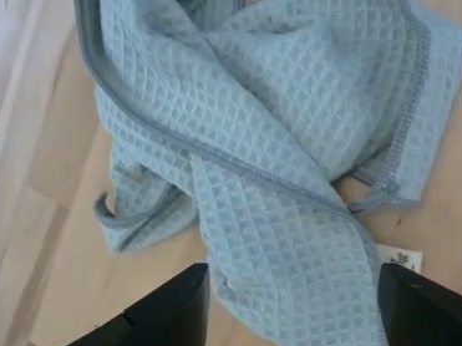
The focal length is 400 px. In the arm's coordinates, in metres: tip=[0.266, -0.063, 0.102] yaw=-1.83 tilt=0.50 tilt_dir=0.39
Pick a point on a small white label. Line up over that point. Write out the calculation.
Small white label: at (410, 257)
Going straight down, the gripper lands at: (338, 263)
Error right in the picture ≈ 0.035 m
Error up in the picture ≈ 0.003 m
Picture right, in the arm's axes = (cos(yaw), sin(yaw)) = (cos(-1.83), sin(-1.83)) = (-0.256, -0.967)
Picture up, in the arm's axes = (-sin(yaw), cos(yaw)) = (0.967, -0.256)
Move = error right · picture right + error up · picture up = 0.035 · (-0.256, -0.967) + 0.003 · (0.967, -0.256) = (-0.006, -0.035) m
Goal = tip + move = (0.266, -0.063) + (-0.006, -0.035) = (0.260, -0.098) m
Length of the move = √((-0.006)² + (-0.035)²) = 0.036 m
Already lined up (within 0.02 m)? 0.036 ≥ 0.02, so no
